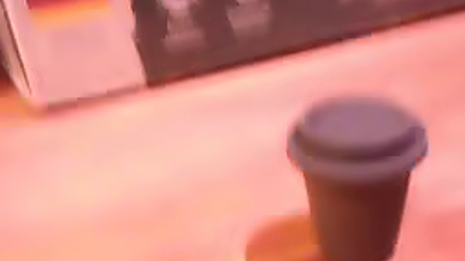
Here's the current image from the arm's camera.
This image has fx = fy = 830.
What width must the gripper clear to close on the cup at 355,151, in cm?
Roughly 2.9 centimeters.
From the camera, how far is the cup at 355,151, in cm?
Roughly 19.6 centimeters.
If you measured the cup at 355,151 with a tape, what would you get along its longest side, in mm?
Roughly 42 millimeters.
